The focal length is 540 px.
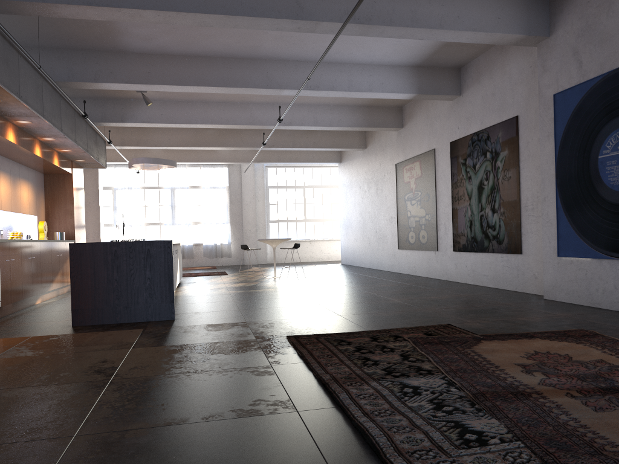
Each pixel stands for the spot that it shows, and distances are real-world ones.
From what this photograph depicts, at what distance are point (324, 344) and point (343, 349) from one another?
307 mm

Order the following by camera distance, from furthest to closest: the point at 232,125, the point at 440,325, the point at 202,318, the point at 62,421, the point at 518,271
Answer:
1. the point at 232,125
2. the point at 518,271
3. the point at 202,318
4. the point at 440,325
5. the point at 62,421

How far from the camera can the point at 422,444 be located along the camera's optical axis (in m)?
2.31

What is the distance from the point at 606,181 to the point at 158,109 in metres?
8.88

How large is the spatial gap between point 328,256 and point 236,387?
701 inches

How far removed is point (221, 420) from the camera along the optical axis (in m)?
2.78

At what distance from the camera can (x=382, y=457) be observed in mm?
2200

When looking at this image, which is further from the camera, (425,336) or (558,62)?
(558,62)

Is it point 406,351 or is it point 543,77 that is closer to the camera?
point 406,351

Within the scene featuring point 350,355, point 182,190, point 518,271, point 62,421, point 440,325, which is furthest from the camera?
point 182,190

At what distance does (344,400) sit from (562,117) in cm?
539

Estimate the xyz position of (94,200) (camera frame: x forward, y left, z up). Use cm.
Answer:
(1632, 725, 131)

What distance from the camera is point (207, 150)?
678 inches

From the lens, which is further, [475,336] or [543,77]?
[543,77]

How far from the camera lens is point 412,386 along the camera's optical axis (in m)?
3.18

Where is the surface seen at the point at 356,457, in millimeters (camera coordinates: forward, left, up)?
(2257, -105, -900)

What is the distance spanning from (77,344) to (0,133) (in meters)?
3.85

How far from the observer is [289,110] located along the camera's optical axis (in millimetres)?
12049

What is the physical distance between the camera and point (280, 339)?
4937mm

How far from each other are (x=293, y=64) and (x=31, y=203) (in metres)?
5.67

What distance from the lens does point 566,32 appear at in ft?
22.0

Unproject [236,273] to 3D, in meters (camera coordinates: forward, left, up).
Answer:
(14.85, 2.65, -0.84)

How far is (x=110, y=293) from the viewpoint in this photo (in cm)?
627
